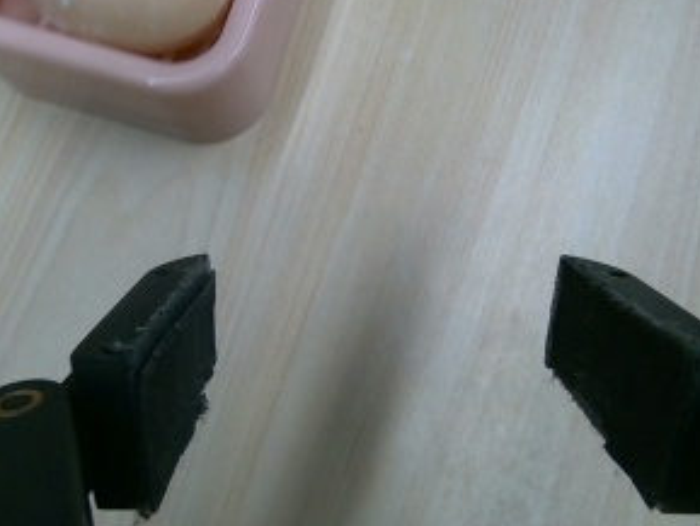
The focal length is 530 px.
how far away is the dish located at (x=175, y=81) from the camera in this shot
Somewhere near 125 mm.
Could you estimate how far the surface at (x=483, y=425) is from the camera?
I'd estimate 152 mm.
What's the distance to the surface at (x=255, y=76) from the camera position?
Approximately 139 mm.
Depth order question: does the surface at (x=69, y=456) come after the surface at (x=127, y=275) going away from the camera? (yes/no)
No
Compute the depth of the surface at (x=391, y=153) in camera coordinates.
159 mm.
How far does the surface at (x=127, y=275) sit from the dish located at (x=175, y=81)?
Estimated: 58 mm.
